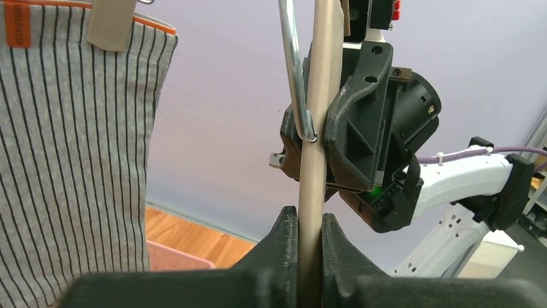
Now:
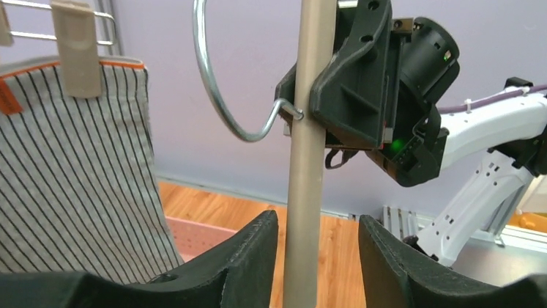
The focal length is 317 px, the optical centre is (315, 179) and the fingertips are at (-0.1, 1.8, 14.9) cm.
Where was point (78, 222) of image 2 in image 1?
[48, 189]
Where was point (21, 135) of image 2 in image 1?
[19, 73]
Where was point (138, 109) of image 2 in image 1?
[156, 75]
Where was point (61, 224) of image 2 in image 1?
[26, 188]
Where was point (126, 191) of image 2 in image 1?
[114, 162]
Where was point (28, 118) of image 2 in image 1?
[33, 56]
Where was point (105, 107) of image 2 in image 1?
[121, 65]
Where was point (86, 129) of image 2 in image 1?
[93, 84]
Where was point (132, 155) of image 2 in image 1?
[133, 123]
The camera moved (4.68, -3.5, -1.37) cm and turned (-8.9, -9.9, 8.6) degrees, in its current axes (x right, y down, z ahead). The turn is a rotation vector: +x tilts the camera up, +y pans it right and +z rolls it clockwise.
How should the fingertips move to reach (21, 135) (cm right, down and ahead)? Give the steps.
Same point in image 1: (19, 73)
Lens distortion: small
With the camera's turn undone = (19, 73) rotated by (8.9, 9.9, -8.6) degrees = (82, 73)
Disparity in y = 73 - 135 = -62 px
Pixels from centre = 73 - 179 = -106 px
Depth = (focal length * move down - pixels from centre * move ahead) / disparity = (317 * (-3.5) - (-106) * (-1.37)) / (-62) = (-1109.5 - 145.22) / (-62) = -1254.72 / (-62) = 20.2 cm
Right of the camera ~ -19.0 cm
Down from the camera ~ -2.9 cm
Offset = (right, down, depth) - fingertips = (-19.0, -2.9, 20.2) - (-0.1, 1.8, 14.9) = (-18.9, -4.7, 5.3) cm
Between the fingers? no
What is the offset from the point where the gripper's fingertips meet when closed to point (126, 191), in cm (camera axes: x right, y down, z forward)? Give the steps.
Same point in image 1: (114, 162)
Lens distortion: small
With the camera's turn undone = (114, 162) rotated by (8.9, 9.9, -8.6) degrees = (178, 140)
Disparity in x = 178 - 126 = 52 px
Pixels from centre = 178 - 315 = -137 px
Depth = (focal length * move right - pixels from centre * move ahead) / disparity = (317 * 4.68 - (-137) * (-1.37)) / 52 = (1483.56 - 187.69) / 52 = 1295.87 / 52 = 24.9 cm
Right of the camera ~ -15.1 cm
Down from the camera ~ 1.0 cm
Offset = (right, down, depth) - fingertips = (-15.1, 1.0, 24.9) - (-0.1, 1.8, 14.9) = (-15.0, -0.8, 10.0) cm
Between the fingers? no
